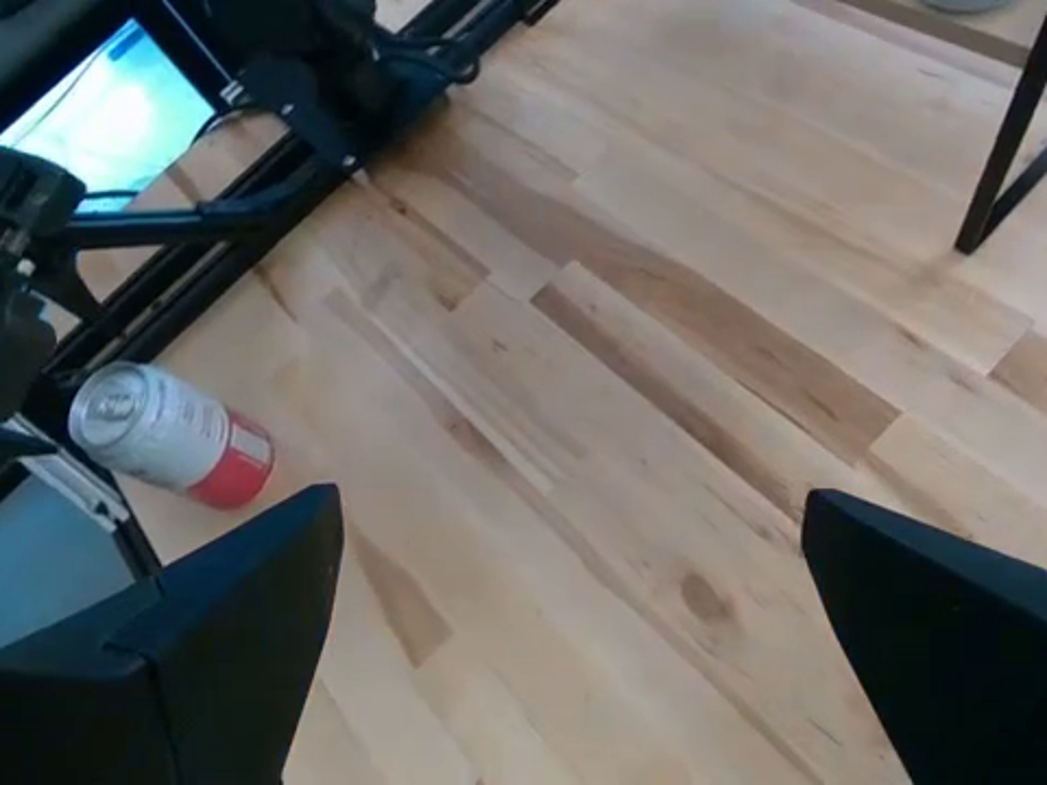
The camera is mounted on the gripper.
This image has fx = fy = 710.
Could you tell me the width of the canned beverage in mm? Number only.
62

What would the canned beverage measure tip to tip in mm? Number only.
129

